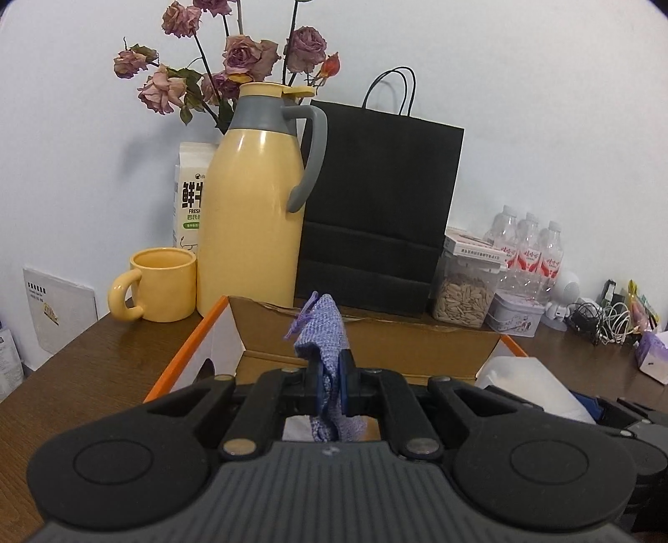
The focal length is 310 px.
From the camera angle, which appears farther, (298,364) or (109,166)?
(109,166)

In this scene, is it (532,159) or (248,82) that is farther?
(532,159)

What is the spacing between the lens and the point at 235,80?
0.33 meters

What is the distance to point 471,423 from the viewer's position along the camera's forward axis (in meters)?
0.07

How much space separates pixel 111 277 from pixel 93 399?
589 millimetres

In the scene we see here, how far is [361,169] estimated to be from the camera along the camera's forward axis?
465mm

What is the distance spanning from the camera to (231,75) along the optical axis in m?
0.33

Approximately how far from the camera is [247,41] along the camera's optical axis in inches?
12.16

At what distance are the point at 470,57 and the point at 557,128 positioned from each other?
24.8 cm

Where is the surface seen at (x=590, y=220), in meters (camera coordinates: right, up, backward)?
(0.627, 0.143, -0.552)

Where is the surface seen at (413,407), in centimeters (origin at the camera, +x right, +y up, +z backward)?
(2.2, -3.5, -7.7)

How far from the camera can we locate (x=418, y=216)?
1.551 feet

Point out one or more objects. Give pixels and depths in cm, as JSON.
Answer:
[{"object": "purple woven cloth", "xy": [320, 330], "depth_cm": 14.5}, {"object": "yellow mug", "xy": [161, 284], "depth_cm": 34.7}, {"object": "yellow thermos jug", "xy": [255, 201], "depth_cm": 33.9}, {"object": "milk carton", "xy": [190, 196], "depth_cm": 41.9}]

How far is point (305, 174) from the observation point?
12.85 inches

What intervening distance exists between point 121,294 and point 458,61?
27.35 inches

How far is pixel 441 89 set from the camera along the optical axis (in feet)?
1.64

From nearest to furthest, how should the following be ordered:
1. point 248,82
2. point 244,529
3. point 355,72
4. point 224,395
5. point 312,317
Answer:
point 244,529, point 224,395, point 312,317, point 248,82, point 355,72

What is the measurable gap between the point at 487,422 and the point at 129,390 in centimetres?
30.0
